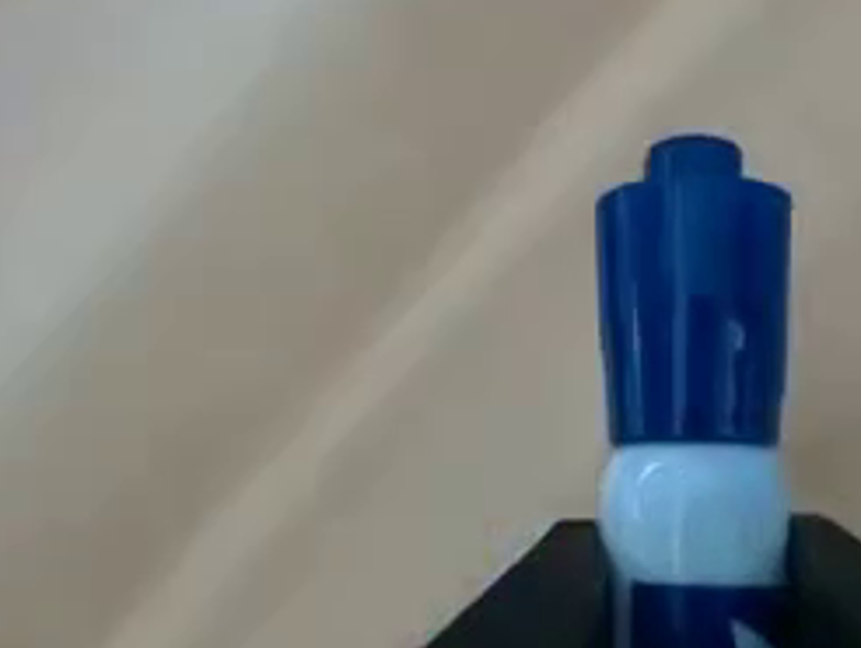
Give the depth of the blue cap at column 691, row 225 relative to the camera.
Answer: 96 mm.
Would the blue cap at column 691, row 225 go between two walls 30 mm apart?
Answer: Yep.
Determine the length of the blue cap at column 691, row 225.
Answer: 27 mm.
